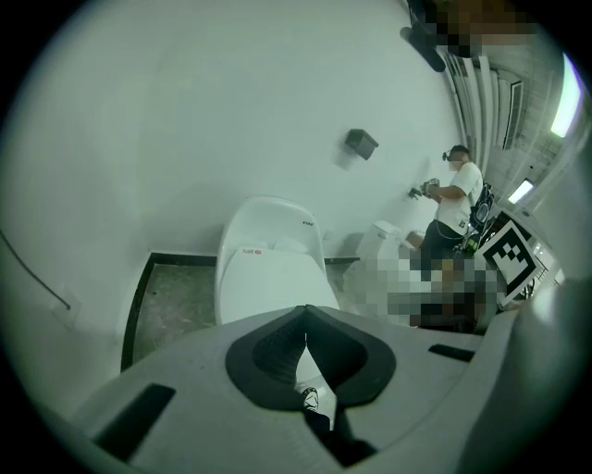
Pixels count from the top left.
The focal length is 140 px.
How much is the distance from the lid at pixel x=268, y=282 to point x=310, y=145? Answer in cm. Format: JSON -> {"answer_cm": 71}
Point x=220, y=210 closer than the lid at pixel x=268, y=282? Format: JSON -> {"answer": false}
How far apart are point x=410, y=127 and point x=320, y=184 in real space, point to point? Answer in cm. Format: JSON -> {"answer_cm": 99}
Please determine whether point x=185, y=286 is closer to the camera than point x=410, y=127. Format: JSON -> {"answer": true}
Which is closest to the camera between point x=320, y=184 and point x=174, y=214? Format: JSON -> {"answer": "point x=174, y=214"}
